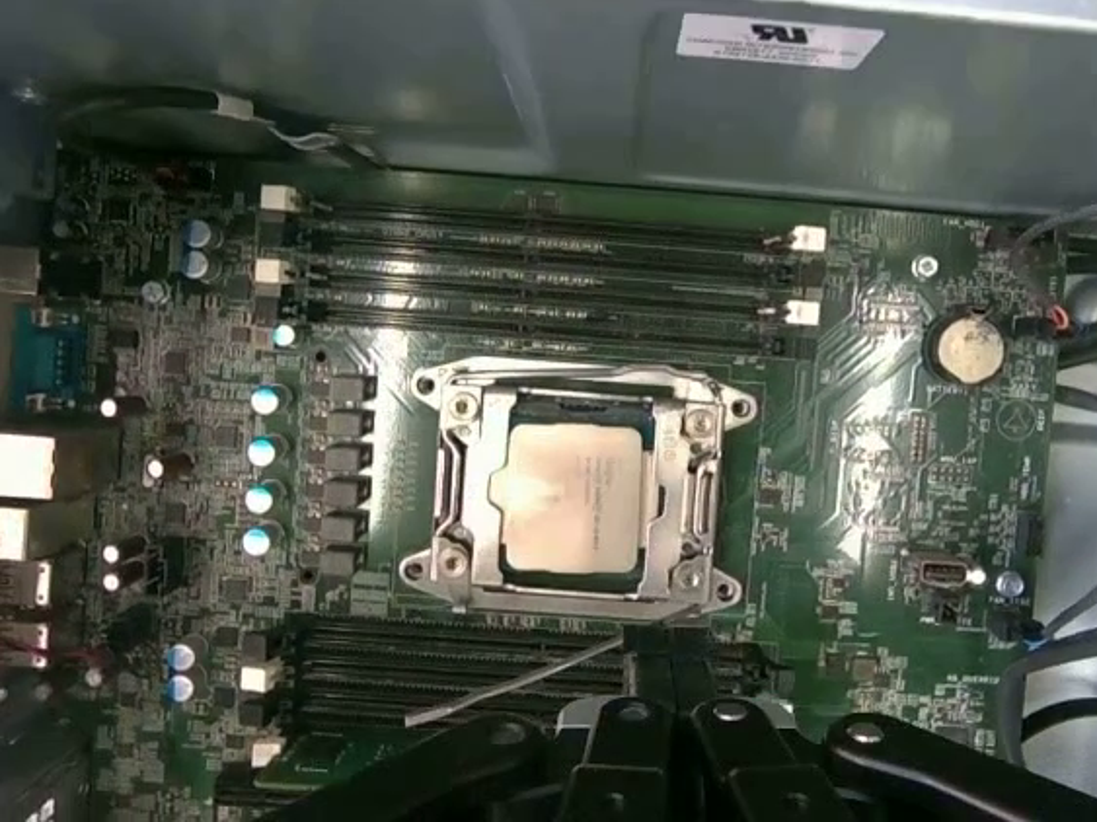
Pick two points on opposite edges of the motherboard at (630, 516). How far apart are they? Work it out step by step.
Physical size: about 28.5 cm
Endpoints: (96, 484), (1041, 542)
Apparent size = sqrt((1041 - 96)^2 + (542 - 484)^2) = 947 px
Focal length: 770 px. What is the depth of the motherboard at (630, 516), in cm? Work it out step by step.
Distance = focal length * physical size / apparent size = 770 * 28.5 / 947 = 23.2 cm
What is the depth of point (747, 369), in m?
0.235
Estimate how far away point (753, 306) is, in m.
0.229
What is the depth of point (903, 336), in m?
0.235
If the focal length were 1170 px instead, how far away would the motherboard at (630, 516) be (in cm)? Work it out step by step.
Distance = focal length * physical size / apparent size = 1170 * 28.5 / 947 = 35.2 cm
